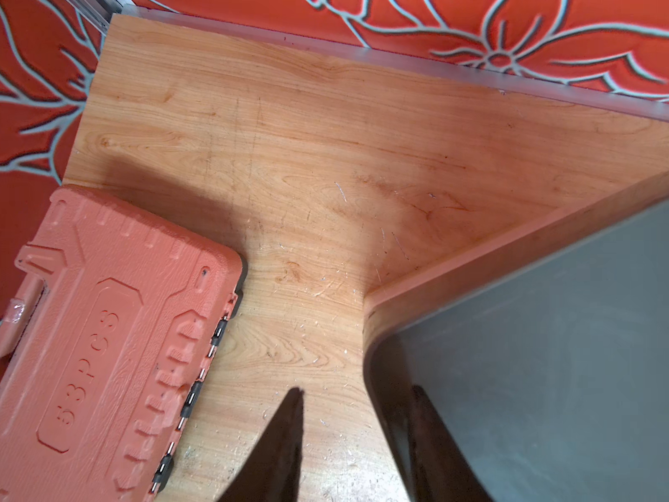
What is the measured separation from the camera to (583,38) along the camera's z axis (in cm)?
26.1

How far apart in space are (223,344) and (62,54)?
1.277 feet

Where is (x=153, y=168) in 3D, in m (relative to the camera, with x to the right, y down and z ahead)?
(-0.208, -0.090, 0.338)

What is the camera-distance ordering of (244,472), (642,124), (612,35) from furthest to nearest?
(642,124), (612,35), (244,472)

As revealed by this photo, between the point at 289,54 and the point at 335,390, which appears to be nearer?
the point at 335,390

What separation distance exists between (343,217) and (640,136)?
0.345 meters

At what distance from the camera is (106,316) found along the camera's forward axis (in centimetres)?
27.0

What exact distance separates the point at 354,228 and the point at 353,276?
0.050 m

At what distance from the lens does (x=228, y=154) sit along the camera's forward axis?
33.1 centimetres

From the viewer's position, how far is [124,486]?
257mm

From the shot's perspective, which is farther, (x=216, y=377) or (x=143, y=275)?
(x=216, y=377)

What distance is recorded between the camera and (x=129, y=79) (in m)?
0.349

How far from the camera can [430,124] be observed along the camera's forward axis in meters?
0.312

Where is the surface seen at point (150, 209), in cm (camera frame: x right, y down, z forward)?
(-20.8, -4.5, 33.5)

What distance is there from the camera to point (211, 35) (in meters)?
0.345

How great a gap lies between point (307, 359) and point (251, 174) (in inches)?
7.99

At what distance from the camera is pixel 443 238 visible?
0.301 metres
